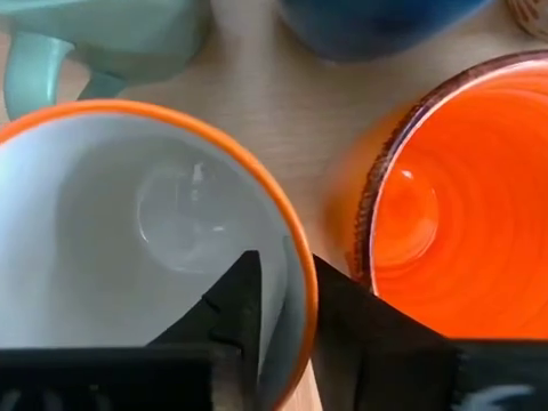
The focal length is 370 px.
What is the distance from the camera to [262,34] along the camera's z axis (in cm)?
18.2

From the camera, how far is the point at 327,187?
18.9 cm

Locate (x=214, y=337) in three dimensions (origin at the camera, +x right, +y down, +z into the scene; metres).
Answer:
(-0.010, 0.022, 0.060)

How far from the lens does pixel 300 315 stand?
8.0 cm

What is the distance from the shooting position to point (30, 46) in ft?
0.31

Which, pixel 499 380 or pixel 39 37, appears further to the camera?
pixel 39 37

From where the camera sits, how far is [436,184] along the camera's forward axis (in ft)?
0.57

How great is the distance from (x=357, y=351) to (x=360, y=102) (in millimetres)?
149

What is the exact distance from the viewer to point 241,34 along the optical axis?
181 mm

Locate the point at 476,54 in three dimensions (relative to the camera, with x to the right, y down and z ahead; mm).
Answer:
(102, -76, 194)

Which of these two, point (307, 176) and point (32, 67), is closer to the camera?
point (32, 67)

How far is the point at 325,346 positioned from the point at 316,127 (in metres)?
0.13

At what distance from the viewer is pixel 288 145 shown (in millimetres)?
186

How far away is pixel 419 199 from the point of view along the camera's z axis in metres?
0.18

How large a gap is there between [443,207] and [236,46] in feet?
0.41

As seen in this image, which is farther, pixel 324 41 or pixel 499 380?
pixel 324 41

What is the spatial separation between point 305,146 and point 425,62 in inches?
2.91
